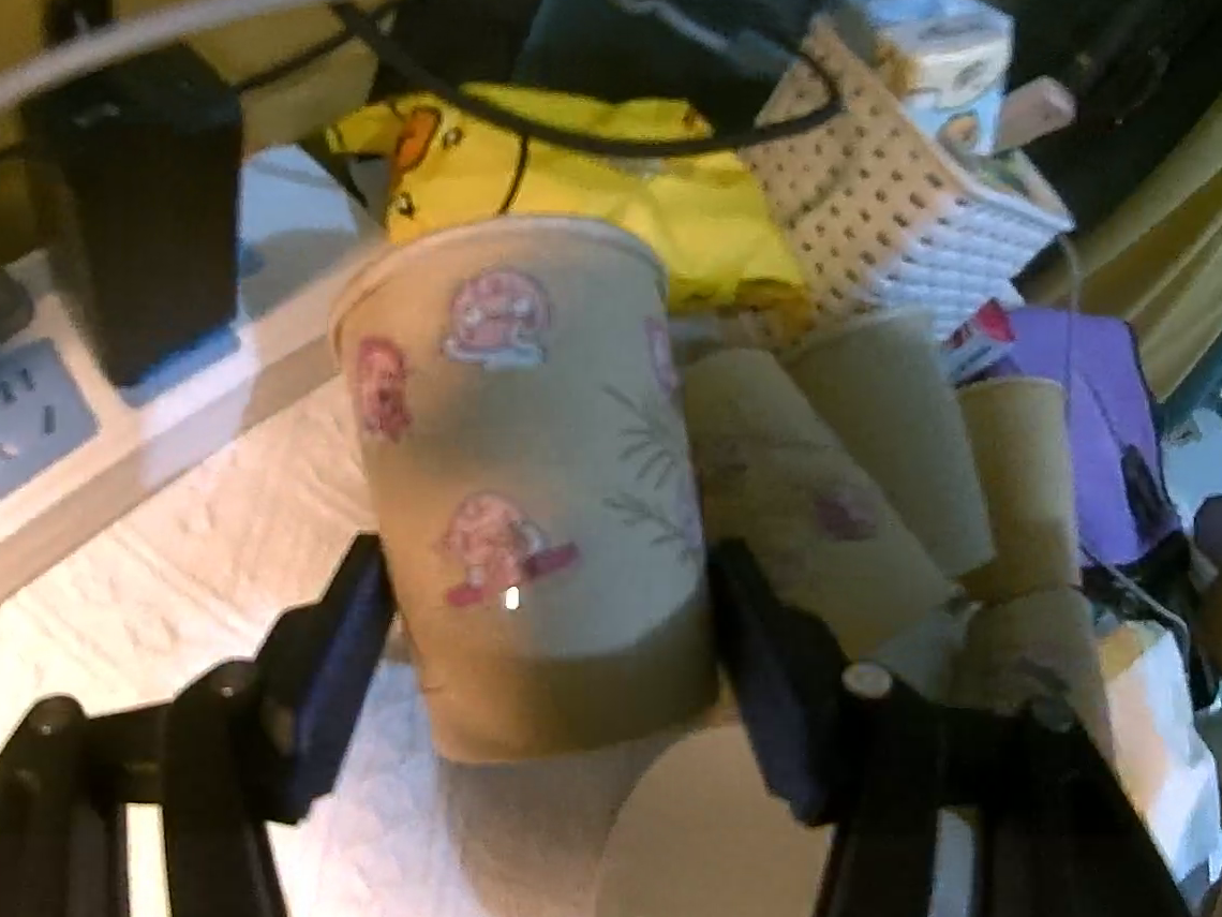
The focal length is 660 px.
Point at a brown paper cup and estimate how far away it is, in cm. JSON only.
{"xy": [505, 359], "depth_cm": 10.1}
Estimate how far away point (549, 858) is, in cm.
12.8
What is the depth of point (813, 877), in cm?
7.9
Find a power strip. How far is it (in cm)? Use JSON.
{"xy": [41, 452], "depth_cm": 11.3}
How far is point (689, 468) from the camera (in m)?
0.115
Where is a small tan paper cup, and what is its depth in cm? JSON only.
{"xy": [1017, 417], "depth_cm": 19.6}
